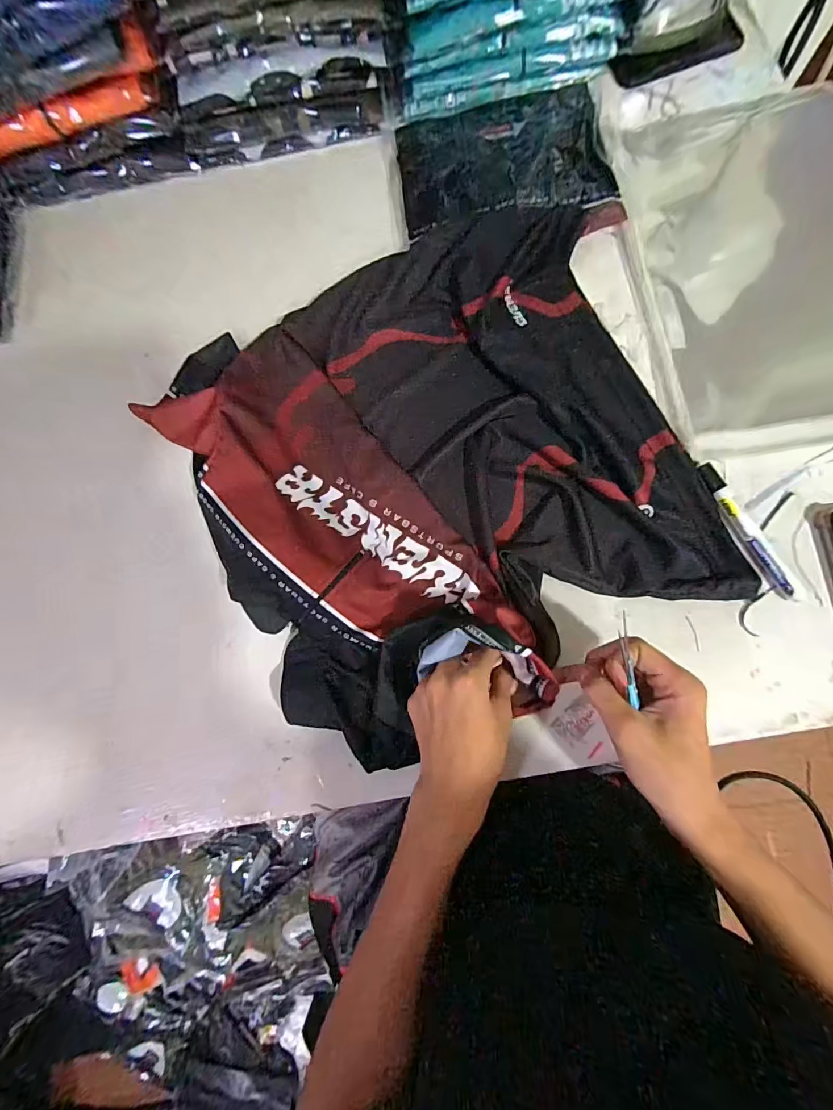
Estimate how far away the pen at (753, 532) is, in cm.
38.2
